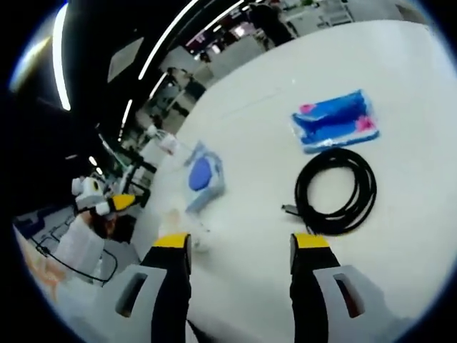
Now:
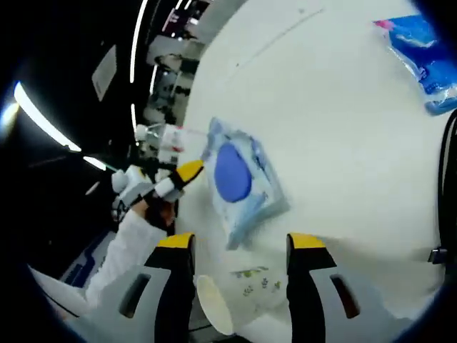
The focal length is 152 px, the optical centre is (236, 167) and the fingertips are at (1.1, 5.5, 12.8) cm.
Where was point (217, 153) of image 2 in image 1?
[195, 162]
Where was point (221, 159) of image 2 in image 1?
[196, 166]
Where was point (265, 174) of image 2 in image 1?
[218, 174]
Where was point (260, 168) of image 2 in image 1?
[217, 171]
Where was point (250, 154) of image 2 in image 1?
[214, 165]
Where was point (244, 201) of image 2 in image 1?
[202, 190]
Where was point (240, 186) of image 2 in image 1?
[203, 180]
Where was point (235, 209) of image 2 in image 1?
[195, 194]
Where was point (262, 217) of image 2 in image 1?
[210, 197]
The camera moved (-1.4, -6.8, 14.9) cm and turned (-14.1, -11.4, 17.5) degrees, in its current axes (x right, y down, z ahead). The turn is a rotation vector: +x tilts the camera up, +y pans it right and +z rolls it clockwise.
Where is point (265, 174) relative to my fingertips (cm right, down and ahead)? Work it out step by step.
Same point in image 1: (218, 174)
Lens distortion: small
With the camera's turn undone = (218, 174) rotated by (14.1, 11.4, -17.5) degrees = (245, 137)
Shift in y = 137 - 174 = -37 px
Pixels from centre = 137 - 167 = -30 px
Depth = (focal length * move down - pixels from centre * move ahead) / shift = (152 * (-6.8) - (-30) * 14.9) / (-37) = (-1033.6 - (-447)) / (-37) = -586.6 / (-37) = 15.9 cm
Right of the camera = (x - centre x) * depth / focal length = (265 - 236) * 15.9 / 152 = 3.0 cm
Down from the camera = (y - centre y) * depth / focal length = (174 - 167) * 15.9 / 152 = 0.7 cm
From the fingertips = (right, down, depth) - fingertips = (3.0, 0.7, 15.9) - (1.1, 5.5, 12.8) = (1.9, -4.8, 3.1) cm
Between the fingers? no
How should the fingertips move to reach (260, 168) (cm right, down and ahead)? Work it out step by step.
Same point in image 1: (217, 171)
Lens distortion: small
With the camera's turn undone = (217, 171) rotated by (14.1, 11.4, -17.5) degrees = (243, 135)
Shift in y = 135 - 168 = -33 px
Pixels from centre = 135 - 167 = -32 px
Depth = (focal length * move down - pixels from centre * move ahead) / shift = (152 * (-6.8) - (-32) * 14.9) / (-33) = (-1033.6 - (-476.8)) / (-33) = -556.8 / (-33) = 16.9 cm
Right of the camera = (x - centre x) * depth / focal length = (260 - 236) * 16.9 / 152 = 2.7 cm
Down from the camera = (y - centre y) * depth / focal length = (168 - 167) * 16.9 / 152 = 0.1 cm
From the fingertips = (right, down, depth) - fingertips = (2.7, 0.1, 16.9) - (1.1, 5.5, 12.8) = (1.6, -5.4, 4.1) cm
Between the fingers? no
